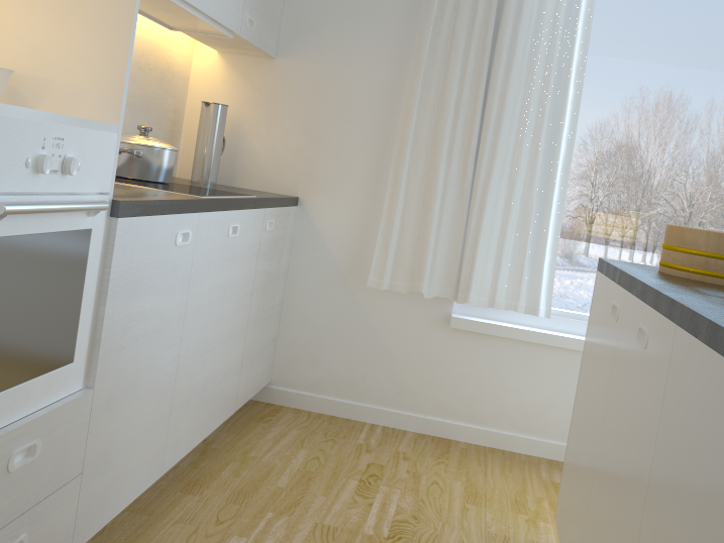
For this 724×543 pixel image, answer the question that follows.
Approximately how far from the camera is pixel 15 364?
5.68 ft

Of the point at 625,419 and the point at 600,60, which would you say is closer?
the point at 625,419

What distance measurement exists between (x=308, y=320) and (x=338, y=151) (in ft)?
2.54

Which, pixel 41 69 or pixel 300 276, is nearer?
pixel 41 69

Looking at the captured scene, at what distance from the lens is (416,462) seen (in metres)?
3.60

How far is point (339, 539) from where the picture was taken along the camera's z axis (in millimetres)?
2737

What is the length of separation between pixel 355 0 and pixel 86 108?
84.7 inches

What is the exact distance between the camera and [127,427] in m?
2.36

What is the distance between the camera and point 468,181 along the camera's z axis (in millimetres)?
3811

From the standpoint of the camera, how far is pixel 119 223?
206 cm

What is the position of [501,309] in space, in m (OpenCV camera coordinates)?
(0.59, 0.16, 3.81)

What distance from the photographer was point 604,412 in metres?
2.31

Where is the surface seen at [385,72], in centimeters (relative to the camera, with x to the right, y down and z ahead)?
(10, -88, 391)

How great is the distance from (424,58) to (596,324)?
1.61m

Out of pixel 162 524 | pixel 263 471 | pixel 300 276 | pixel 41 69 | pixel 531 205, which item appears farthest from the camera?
pixel 300 276

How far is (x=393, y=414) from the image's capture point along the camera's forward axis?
4030mm

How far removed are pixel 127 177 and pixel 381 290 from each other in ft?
4.40

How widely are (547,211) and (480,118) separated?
1.59 ft

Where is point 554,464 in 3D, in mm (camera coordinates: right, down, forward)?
(818, 819, 3882)

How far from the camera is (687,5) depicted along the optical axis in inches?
150

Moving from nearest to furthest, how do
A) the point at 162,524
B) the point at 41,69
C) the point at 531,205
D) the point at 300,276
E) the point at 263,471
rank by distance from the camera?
1. the point at 41,69
2. the point at 162,524
3. the point at 263,471
4. the point at 531,205
5. the point at 300,276

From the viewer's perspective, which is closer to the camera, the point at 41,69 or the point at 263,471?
the point at 41,69

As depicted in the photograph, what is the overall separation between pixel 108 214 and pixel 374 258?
198 centimetres
